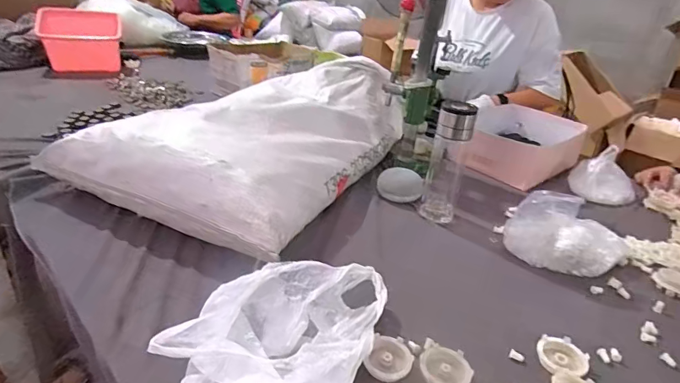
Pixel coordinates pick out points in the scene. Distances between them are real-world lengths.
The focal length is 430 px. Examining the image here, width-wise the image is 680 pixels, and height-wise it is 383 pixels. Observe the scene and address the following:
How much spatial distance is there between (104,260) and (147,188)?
0.128 m

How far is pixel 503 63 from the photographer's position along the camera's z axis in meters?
1.299

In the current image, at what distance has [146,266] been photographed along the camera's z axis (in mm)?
647

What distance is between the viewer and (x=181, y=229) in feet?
2.296

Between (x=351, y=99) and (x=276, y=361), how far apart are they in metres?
0.662

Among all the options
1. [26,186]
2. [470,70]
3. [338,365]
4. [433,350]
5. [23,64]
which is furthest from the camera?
[23,64]

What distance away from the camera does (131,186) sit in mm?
712

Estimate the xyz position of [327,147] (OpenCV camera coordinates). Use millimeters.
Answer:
(-23, -80, 784)

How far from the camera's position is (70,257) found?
0.654 m

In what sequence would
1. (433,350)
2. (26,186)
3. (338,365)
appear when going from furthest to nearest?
(26,186) → (433,350) → (338,365)

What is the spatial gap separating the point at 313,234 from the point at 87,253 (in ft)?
1.155

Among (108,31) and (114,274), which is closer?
(114,274)

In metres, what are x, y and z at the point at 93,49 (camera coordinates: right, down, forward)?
(-0.849, -0.488, 1.483)

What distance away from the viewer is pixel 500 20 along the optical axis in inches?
50.38

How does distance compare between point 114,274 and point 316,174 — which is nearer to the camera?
point 114,274

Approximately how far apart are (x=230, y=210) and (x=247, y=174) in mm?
63

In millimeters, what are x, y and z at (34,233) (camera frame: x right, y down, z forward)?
(-491, 67, 694)

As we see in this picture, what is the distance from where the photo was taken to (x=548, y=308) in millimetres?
629

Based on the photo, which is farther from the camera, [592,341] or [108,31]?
[108,31]

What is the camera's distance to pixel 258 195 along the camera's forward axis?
0.628 meters

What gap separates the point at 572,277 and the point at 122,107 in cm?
117.5

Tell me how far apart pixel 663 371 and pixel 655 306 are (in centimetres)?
14.2

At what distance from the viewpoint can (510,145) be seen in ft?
3.292
